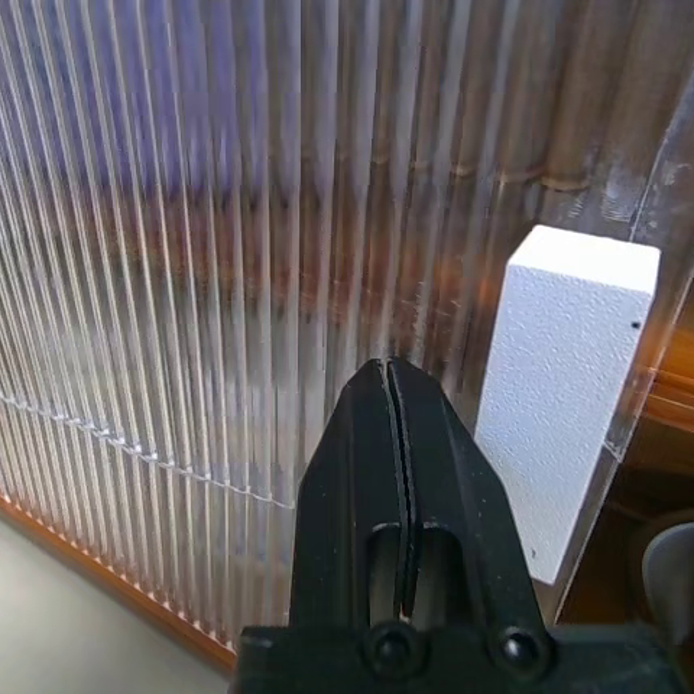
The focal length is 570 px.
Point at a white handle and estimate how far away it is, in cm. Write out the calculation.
Pixel: (573, 379)
Opposite edges: (479, 407), (606, 435)
Apparent span = √((606 - 479)² + (435 - 407)²) = 130 px
Physical span ≈ 1.7 cm
Distance from the camera = focal length × physical span / apparent span = 570 × 1.7 / 130 = 7.5 cm
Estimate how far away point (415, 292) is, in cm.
11.9
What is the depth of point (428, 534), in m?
0.071
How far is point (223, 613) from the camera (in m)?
0.217
